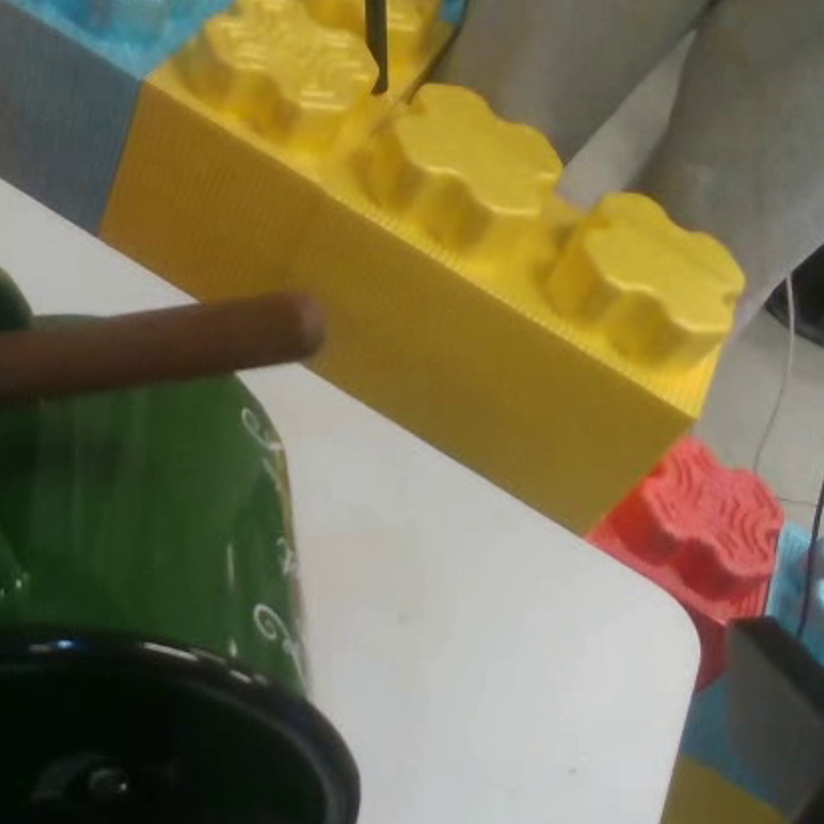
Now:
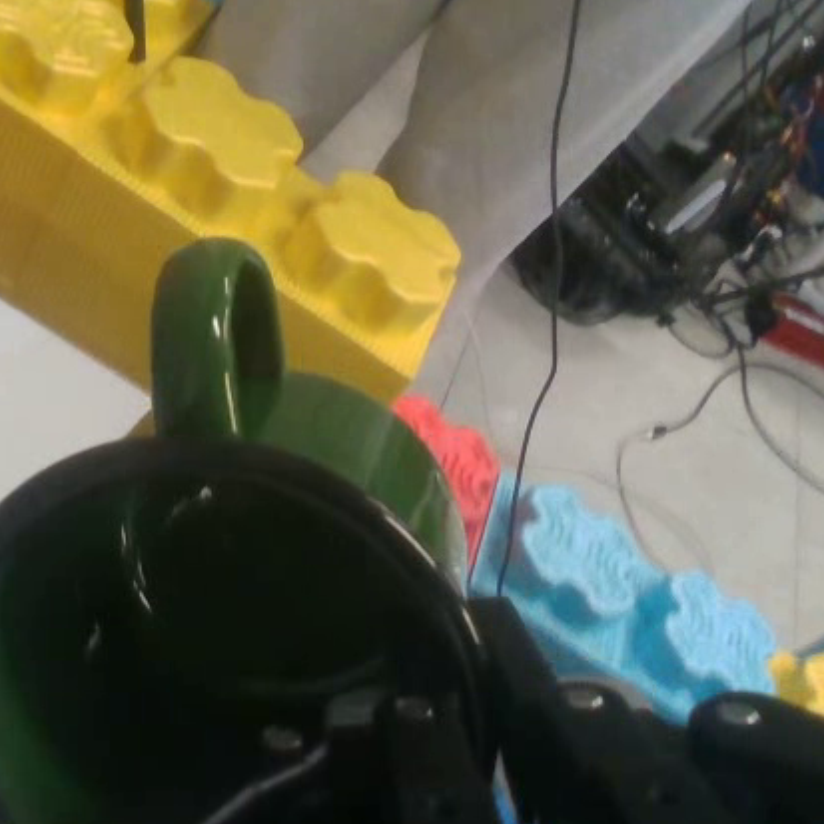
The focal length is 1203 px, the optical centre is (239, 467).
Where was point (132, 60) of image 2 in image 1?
[375, 92]
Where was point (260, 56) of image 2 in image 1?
[505, 79]
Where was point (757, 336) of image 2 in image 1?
out of view
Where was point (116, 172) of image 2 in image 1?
[366, 208]
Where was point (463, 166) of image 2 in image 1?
[738, 181]
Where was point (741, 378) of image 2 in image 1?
out of view
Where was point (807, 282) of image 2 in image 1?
out of view
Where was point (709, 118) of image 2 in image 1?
out of view
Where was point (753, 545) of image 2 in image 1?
out of view
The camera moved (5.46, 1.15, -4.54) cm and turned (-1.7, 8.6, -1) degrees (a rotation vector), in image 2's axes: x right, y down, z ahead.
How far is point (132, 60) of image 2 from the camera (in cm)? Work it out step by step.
Same point in image 1: (375, 92)
Lens distortion: small
Corrected for the turn = (375, 92) rotated by (1.7, -8.6, 1) degrees = (201, 56)
Parallax in x = 201 - 132 = 69 px
Pixels from centre = 201 - 239 = -38 px
Depth = (focal length * move right - pixels from centre * move ahead) / parallax = (1203 * 5.46 - (-38) * (-4.54)) / 69 = (6568.38 - 172.52) / 69 = 6395.86 / 69 = 92.7 cm
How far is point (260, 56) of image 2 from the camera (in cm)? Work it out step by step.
Same point in image 1: (505, 79)
Lens distortion: small
Corrected for the turn = (505, 79) rotated by (1.7, -8.6, 1) degrees = (329, 51)
Parallax in x = 329 - 260 = 69 px
Pixels from centre = 329 - 239 = 90 px
Depth = (focal length * move right - pixels from centre * move ahead) / parallax = (1203 * 5.46 - 90 * (-4.54)) / 69 = (6568.38 - (-408.6)) / 69 = 6976.98 / 69 = 101.1 cm
